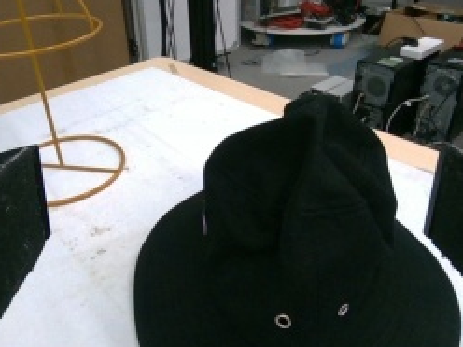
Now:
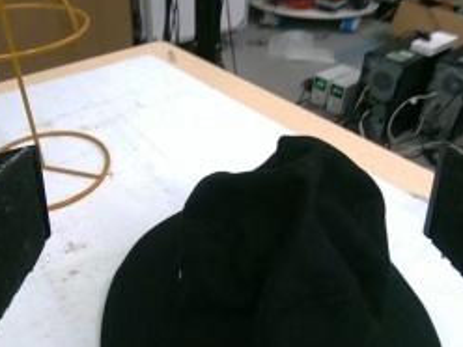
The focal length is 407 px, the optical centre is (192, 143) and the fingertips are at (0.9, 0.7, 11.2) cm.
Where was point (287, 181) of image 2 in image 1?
[297, 123]
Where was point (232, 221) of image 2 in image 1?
[249, 170]
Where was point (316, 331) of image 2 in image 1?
[334, 246]
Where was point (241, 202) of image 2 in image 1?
[256, 150]
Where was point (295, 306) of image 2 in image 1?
[314, 224]
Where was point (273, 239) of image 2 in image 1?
[288, 177]
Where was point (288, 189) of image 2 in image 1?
[298, 130]
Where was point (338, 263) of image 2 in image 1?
[349, 187]
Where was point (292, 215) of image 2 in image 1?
[303, 151]
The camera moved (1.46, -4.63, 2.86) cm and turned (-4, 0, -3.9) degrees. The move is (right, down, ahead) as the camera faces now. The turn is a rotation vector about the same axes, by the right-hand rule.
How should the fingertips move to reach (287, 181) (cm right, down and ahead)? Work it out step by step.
In image 1: (297, 123)
Lens distortion: small
With the camera's turn undone = (297, 123) rotated by (4, 0, 3.9) degrees = (300, 102)
Shift in y = 102 − 181 = -79 px
Pixels from centre = 102 − 143 = -41 px
Depth = (focal length × move down − pixels from centre × move ahead) ÷ shift = (407 × (-4.63) − (-41) × 2.86) ÷ (-79) = (-1884.41 − (-117.26)) ÷ (-79) = -1767.15 ÷ (-79) = 22.4 cm
Right of the camera = (x − centre x) × depth ÷ focal length = (287 − 192) × 22.4 ÷ 407 = 5.2 cm
Down from the camera = (y − centre y) × depth ÷ focal length = (181 − 143) × 22.4 ÷ 407 = 2.1 cm
From the fingertips = (right, down, depth) − fingertips = (5.2, 2.1, 22.4) − (0.9, 0.7, 11.2) = (4.3, 1.4, 11.2) cm
Between the fingers? no
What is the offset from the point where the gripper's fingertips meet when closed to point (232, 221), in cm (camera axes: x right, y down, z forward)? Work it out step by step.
In image 1: (249, 170)
Lens distortion: small
With the camera's turn undone = (249, 170) rotated by (4, 0, 3.9) degrees = (248, 145)
Shift in y = 145 − 221 = -76 px
Pixels from centre = 145 − 143 = 2 px
Depth = (focal length × move down − pixels from centre × move ahead) ÷ shift = (407 × (-4.63) − 2 × 2.86) ÷ (-76) = (-1884.41 − 5.72) ÷ (-76) = -1890.13 ÷ (-76) = 24.9 cm
Right of the camera = (x − centre x) × depth ÷ focal length = (232 − 192) × 24.9 ÷ 407 = 2.4 cm
Down from the camera = (y − centre y) × depth ÷ focal length = (221 − 143) × 24.9 ÷ 407 = 4.8 cm
From the fingertips = (right, down, depth) − fingertips = (2.4, 4.8, 24.9) − (0.9, 0.7, 11.2) = (1.5, 4.1, 13.7) cm
Between the fingers? no
